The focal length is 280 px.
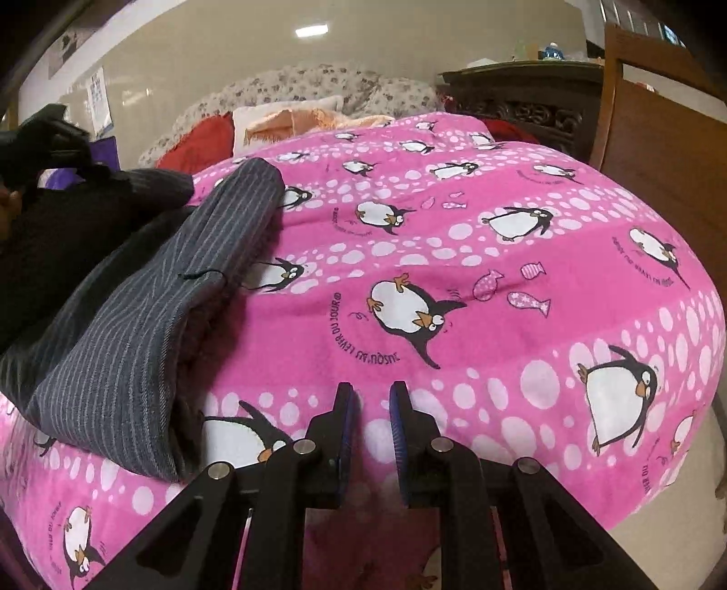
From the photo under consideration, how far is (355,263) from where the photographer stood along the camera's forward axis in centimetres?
19.1

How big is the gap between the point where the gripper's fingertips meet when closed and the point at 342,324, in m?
0.043

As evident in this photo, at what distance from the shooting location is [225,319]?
16.1 cm

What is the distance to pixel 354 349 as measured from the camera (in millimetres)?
137

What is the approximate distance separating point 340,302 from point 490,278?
0.290 feet

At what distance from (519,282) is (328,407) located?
0.386 ft

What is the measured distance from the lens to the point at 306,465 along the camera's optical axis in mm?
71

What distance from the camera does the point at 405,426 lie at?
87mm

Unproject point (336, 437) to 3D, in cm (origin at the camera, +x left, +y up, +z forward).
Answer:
(1.0, -3.7, 8.4)

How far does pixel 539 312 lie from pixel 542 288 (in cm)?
1.6

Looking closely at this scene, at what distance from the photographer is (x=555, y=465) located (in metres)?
0.085

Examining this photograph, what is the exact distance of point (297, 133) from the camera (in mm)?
674

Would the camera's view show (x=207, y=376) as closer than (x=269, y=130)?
Yes

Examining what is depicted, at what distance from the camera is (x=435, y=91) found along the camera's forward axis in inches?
31.30

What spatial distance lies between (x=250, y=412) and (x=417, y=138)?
1.527 feet

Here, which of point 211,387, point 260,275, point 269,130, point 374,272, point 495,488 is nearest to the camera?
point 495,488

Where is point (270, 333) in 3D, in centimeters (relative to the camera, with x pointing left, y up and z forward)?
(5.3, -0.7, 15.0)

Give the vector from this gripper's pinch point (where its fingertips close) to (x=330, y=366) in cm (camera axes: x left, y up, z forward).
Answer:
(1.8, 1.5, 0.2)

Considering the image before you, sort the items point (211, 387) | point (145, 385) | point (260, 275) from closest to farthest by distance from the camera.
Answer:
1. point (145, 385)
2. point (211, 387)
3. point (260, 275)

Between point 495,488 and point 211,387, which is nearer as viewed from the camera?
point 495,488

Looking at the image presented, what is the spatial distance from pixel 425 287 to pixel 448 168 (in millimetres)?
205

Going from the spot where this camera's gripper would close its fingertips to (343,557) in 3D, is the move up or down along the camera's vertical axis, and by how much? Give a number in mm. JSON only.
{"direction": "down", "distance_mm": 46}

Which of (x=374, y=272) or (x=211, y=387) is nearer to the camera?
(x=211, y=387)

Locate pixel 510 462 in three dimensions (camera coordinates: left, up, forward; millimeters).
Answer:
(-56, -55, 89)

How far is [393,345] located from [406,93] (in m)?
1.103

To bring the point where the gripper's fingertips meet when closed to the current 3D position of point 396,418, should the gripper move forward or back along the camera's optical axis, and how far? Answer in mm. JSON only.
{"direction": "back", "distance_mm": 33}

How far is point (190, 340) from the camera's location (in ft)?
0.430
